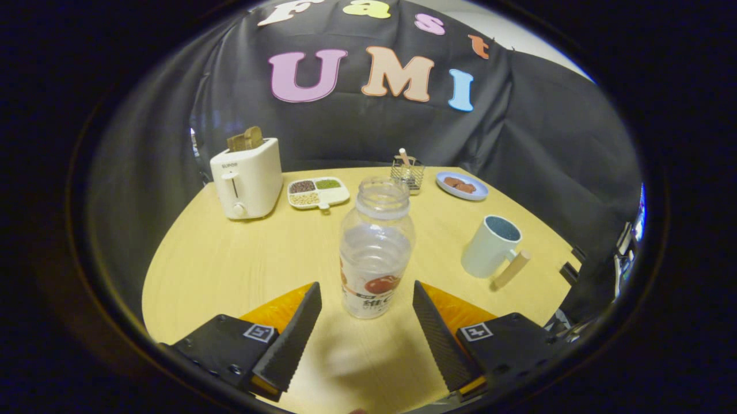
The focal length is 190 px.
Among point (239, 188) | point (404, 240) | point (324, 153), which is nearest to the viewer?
point (404, 240)

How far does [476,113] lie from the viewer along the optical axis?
2.598ft

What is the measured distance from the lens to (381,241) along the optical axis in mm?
132

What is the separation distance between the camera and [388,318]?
21.3 centimetres

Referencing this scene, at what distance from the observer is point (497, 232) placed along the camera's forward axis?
1.018 ft

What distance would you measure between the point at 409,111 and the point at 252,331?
908 millimetres

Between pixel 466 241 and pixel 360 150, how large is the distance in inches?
23.68

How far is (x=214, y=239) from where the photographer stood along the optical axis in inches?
11.04

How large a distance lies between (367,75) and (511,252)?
2.659 ft

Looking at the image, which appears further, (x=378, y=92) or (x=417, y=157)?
(x=417, y=157)

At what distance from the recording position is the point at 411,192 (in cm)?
53.4

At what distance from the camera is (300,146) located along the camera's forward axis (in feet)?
2.194

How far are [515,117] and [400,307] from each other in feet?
4.410

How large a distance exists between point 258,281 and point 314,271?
92 millimetres

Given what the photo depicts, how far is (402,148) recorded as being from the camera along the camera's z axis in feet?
2.668

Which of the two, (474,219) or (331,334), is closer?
(331,334)

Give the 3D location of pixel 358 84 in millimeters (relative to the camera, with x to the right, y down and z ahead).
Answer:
(-54, -589, 571)

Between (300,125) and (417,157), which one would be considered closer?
(300,125)

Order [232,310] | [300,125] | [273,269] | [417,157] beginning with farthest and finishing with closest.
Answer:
[417,157] > [300,125] > [273,269] > [232,310]

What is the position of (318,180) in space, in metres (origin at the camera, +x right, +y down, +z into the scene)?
(-0.153, -0.109, 0.510)

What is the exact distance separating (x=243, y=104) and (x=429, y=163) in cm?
90.7

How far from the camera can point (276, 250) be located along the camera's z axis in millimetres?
290

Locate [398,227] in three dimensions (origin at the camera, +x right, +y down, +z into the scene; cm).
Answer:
(1.8, 1.1, 13.5)
